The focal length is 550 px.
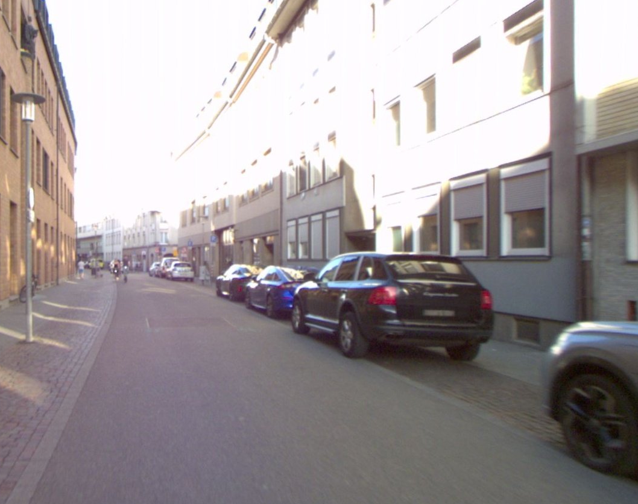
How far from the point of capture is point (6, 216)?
1481 centimetres

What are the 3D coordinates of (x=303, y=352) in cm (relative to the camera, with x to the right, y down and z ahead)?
(-42, 177, 1002)

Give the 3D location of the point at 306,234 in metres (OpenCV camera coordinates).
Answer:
(-0.81, -0.70, 22.42)

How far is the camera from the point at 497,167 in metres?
11.7

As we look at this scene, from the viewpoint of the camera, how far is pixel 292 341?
11.2 m

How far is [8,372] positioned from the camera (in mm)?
7187

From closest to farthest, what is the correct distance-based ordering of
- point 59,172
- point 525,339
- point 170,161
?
point 525,339 < point 59,172 < point 170,161

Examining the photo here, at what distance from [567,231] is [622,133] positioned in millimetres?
1733

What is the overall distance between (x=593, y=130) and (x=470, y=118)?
366 cm

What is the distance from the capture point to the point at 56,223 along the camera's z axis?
29616 millimetres

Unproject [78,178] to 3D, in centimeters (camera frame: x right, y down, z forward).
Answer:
(-2214, -686, 4687)

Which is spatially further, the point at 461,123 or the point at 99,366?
the point at 461,123

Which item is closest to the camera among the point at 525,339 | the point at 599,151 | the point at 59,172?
the point at 599,151

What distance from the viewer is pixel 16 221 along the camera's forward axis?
55.2ft

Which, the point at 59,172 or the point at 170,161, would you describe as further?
the point at 170,161

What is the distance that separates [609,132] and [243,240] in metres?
27.3

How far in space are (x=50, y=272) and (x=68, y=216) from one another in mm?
11913

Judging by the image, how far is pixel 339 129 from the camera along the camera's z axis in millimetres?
19002

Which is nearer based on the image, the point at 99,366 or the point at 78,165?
the point at 99,366

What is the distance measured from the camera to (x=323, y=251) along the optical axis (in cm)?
2056

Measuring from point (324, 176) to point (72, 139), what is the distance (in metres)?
29.2

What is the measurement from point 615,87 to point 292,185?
54.1 feet

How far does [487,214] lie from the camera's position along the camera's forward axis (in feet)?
39.3
